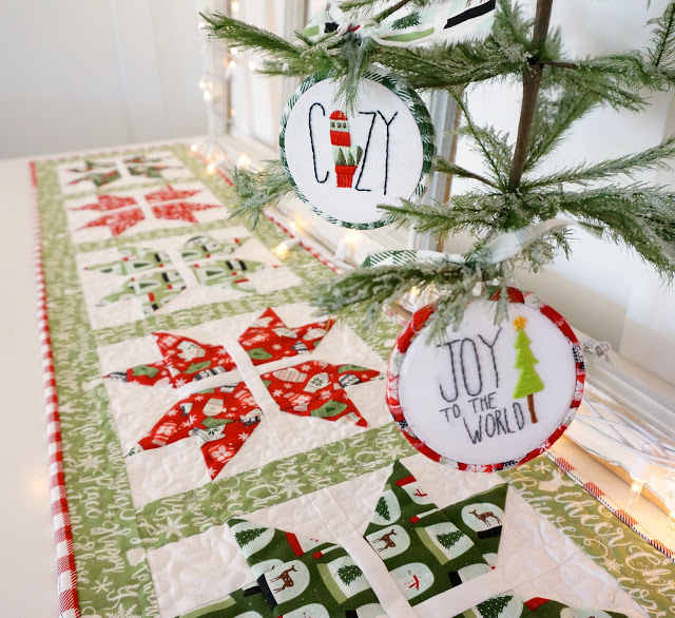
1. please estimate depth for the green patterned fabric hoop cover at pixel (416, 114)
Use m.
0.586 m
2. the depth at the red patterned fabric hoop cover at pixel (420, 326), in m?
0.559 m
3. What's the distance to point (92, 519) from the camera position, in m?
0.698 m
